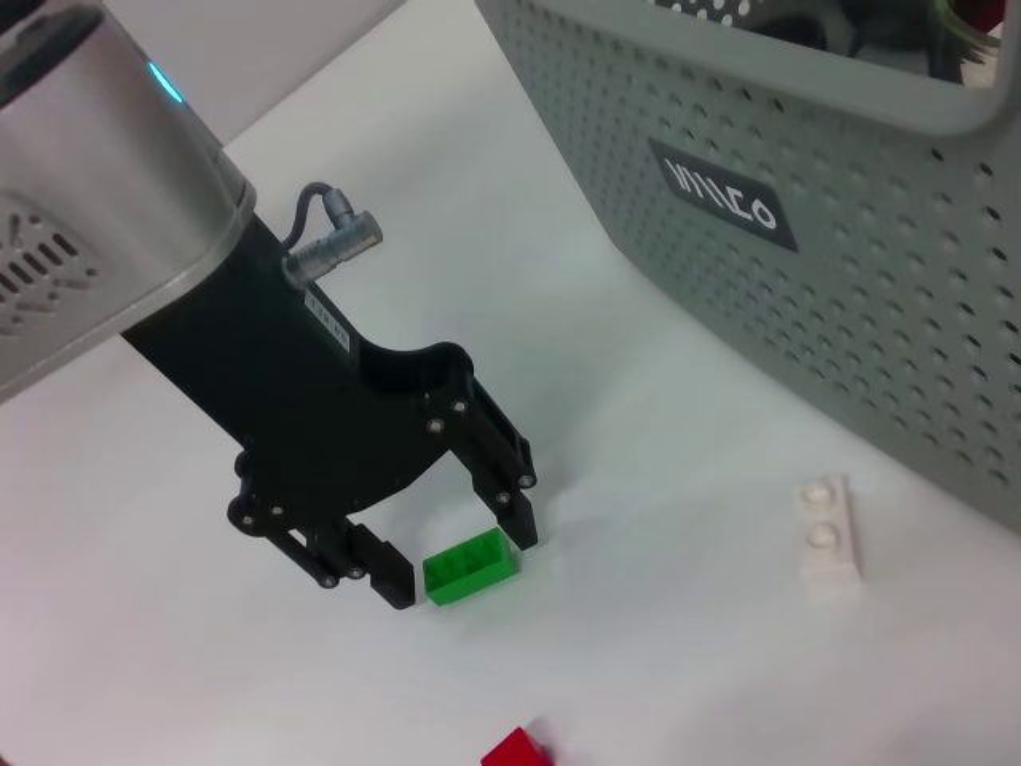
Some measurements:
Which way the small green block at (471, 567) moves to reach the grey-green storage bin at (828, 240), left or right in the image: right.
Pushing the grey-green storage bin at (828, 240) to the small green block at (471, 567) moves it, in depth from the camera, farther
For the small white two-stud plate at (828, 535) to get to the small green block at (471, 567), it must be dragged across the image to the left.
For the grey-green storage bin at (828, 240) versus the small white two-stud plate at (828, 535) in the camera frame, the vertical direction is up.
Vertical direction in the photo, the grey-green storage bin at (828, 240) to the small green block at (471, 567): down.
